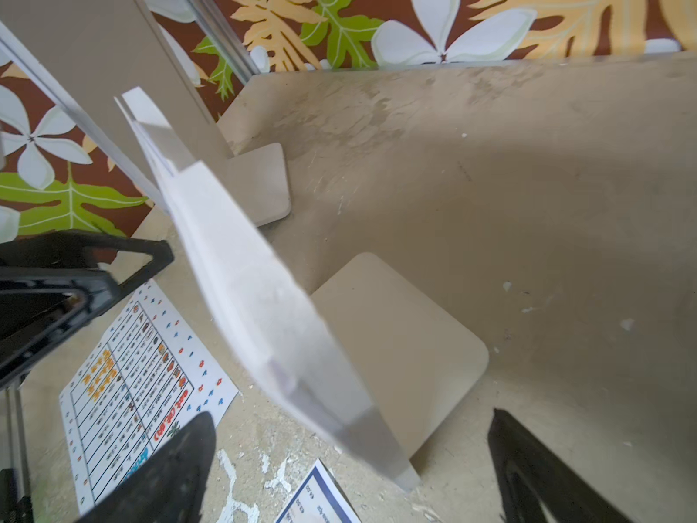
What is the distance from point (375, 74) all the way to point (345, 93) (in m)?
0.05

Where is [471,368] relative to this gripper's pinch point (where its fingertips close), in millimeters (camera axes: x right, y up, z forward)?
(90, -23, 121)

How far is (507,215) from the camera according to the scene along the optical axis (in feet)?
0.83

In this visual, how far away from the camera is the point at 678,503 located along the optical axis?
5.90 inches

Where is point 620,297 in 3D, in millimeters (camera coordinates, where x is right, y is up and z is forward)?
(182, -22, 195)

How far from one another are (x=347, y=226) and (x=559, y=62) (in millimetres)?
272

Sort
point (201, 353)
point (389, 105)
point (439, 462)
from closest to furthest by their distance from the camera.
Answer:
point (439, 462), point (201, 353), point (389, 105)

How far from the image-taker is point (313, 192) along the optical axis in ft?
1.25

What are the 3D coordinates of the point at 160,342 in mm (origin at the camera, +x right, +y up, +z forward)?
(-251, -100, 391)

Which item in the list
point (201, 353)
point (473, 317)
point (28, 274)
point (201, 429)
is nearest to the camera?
point (201, 429)

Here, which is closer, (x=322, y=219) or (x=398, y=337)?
(x=398, y=337)

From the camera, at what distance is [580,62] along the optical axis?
0.29 metres

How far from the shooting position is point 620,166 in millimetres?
230

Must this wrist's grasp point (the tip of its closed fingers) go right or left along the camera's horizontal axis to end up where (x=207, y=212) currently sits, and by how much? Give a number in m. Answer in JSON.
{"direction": "left", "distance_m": 0.028}

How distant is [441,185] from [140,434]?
1.387 ft

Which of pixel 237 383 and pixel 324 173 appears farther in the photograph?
pixel 324 173

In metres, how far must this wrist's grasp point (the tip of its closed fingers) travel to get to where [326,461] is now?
0.17

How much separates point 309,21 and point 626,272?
53.8 cm

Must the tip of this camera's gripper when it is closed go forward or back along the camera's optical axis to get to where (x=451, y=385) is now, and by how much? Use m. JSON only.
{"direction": "forward", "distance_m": 0.122}

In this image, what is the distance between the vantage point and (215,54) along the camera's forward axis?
24.90 inches

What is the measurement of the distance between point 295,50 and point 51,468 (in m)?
0.71

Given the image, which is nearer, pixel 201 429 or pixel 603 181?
pixel 201 429

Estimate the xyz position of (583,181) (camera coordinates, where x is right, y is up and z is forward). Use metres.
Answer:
(0.190, 0.060, 0.237)

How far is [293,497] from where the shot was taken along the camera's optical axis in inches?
9.17

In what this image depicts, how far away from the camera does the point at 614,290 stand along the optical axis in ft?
0.65

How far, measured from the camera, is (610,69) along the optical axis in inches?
10.66

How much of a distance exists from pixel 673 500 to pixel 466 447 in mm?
100
